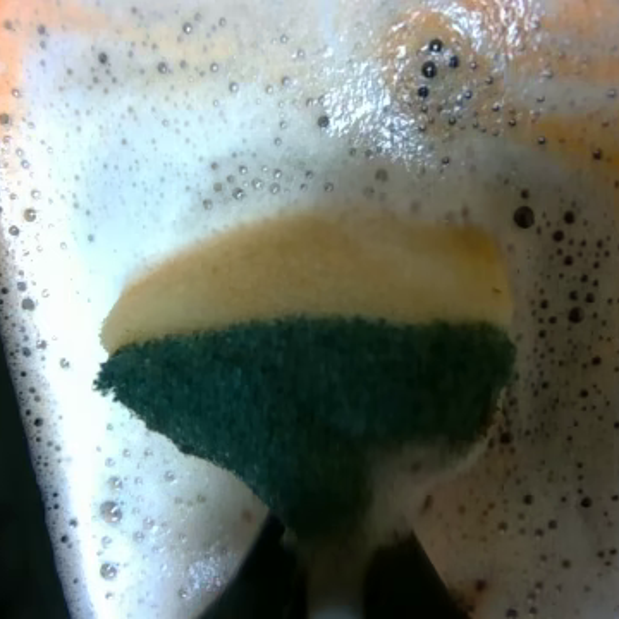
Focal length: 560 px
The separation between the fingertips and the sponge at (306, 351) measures 39 mm.
